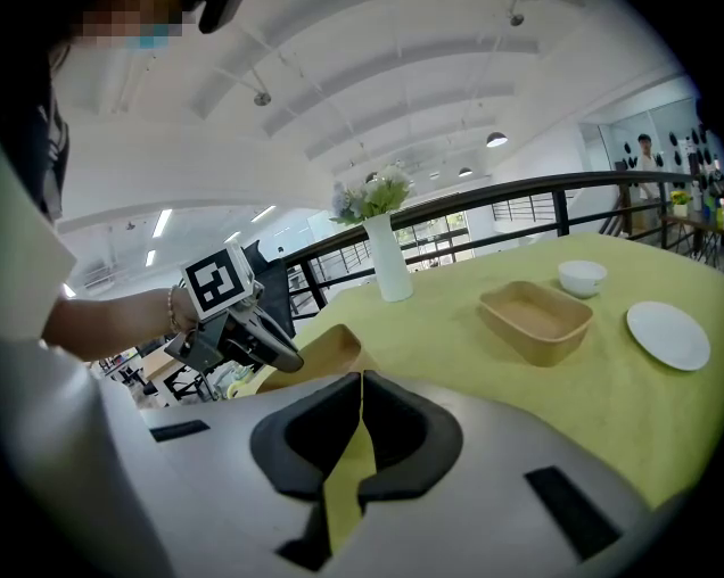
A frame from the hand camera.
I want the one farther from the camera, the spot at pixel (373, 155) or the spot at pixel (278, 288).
The spot at pixel (373, 155).
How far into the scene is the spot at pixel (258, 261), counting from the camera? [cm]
83 cm.
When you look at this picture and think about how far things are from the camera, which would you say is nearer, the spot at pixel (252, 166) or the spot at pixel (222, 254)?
The spot at pixel (222, 254).
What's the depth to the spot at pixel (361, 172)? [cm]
445 cm.
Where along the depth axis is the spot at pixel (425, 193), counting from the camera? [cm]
549 cm.
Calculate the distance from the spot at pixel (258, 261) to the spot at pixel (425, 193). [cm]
637 cm.
